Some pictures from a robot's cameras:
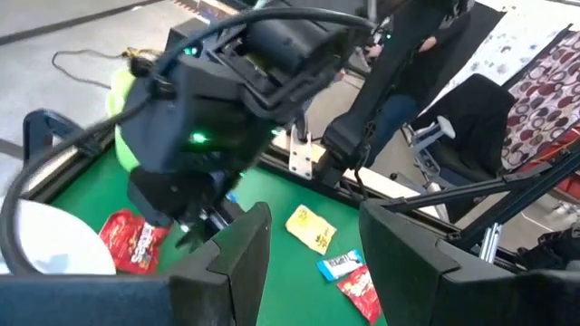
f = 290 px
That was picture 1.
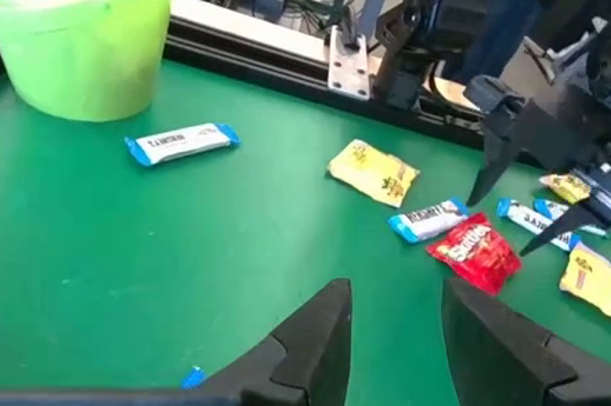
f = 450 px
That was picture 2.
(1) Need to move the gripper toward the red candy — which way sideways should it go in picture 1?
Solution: Left.
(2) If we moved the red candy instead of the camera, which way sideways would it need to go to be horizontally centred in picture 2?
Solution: Left.
